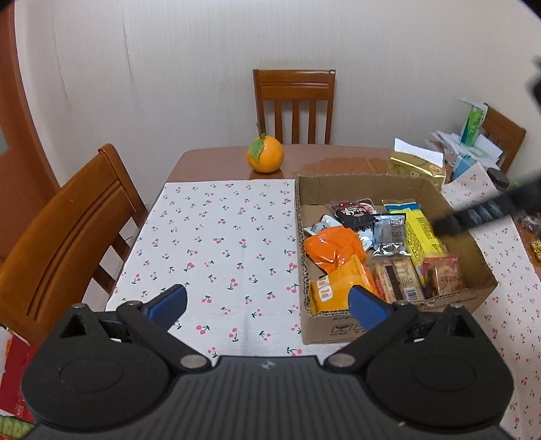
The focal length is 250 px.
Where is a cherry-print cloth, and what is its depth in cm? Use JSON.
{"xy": [224, 240], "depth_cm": 39.1}
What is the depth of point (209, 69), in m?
1.015
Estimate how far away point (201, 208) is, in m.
0.454
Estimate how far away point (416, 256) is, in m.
0.312
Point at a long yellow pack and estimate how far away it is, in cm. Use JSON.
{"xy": [421, 242], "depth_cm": 32.6}
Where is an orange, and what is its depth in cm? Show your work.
Pixel: (265, 152)
Opposite edges: (257, 171), (274, 137)
Span in the image = sqrt((274 - 257)**2 + (171 - 137)**2) = 38 px
True span ~ 8.0 cm
Depth = focal length * true span / span in the image = 250 * 8.0 / 38 = 52.6 cm
